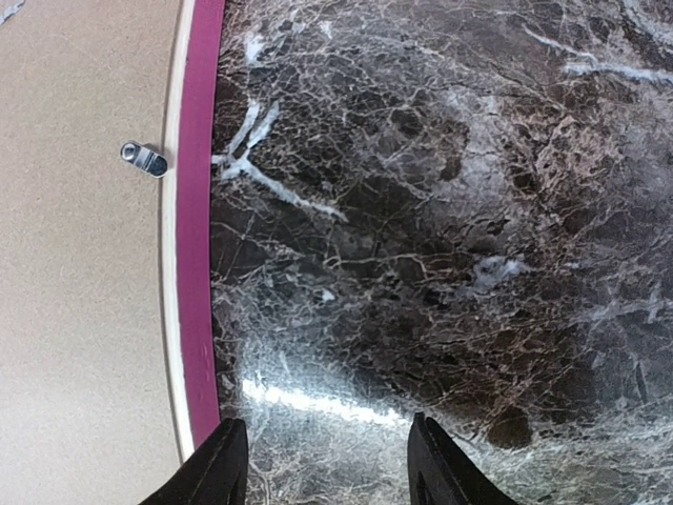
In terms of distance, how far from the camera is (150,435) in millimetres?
129

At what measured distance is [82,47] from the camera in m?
0.111

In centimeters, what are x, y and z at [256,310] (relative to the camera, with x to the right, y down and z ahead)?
(-2.6, 2.1, 13.1)

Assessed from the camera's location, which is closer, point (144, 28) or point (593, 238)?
point (593, 238)

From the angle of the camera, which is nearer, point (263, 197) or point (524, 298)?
point (524, 298)

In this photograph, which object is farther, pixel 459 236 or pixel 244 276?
pixel 244 276

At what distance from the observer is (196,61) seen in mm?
121

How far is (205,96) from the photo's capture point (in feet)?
0.419

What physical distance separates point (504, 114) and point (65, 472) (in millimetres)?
253

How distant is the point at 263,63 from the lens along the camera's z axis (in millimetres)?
123

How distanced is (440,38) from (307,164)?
63mm

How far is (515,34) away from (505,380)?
0.112 m

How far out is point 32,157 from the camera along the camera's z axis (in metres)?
0.113

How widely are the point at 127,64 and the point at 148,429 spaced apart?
15.1 centimetres

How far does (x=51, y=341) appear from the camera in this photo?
0.122 meters

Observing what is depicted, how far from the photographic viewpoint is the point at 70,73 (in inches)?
4.38

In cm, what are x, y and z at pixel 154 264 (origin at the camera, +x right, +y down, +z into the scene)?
(-6.4, 0.4, 12.3)

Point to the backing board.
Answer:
(82, 284)
